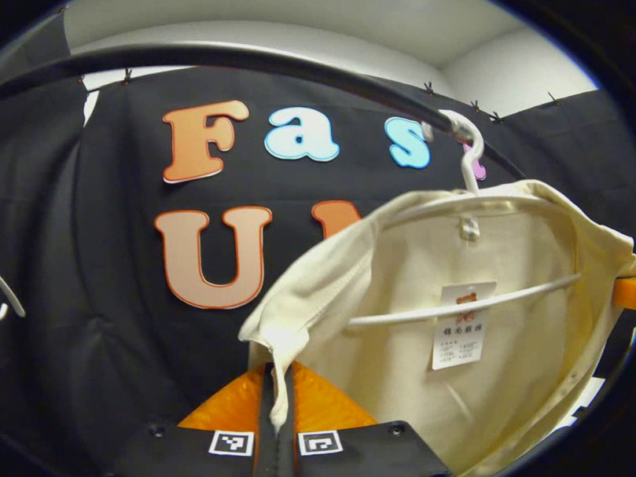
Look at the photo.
The surface at [392, 170] or the surface at [196, 328], farther from camera? Return JSON.
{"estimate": "surface at [392, 170]"}

The surface at [483, 168] — depth in cm? Return JSON.
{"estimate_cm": 83.9}

I need to know which of the surface at [170, 104] and the surface at [433, 323] is farther from the camera. Return JSON.
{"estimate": "surface at [170, 104]"}

Estimate the camera's range to the surface at [452, 223]. Give it in cm. Return JSON.
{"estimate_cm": 18.8}

So how far away from us is the surface at [314, 278] in this picture in cm? Return JSON.
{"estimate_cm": 14.8}

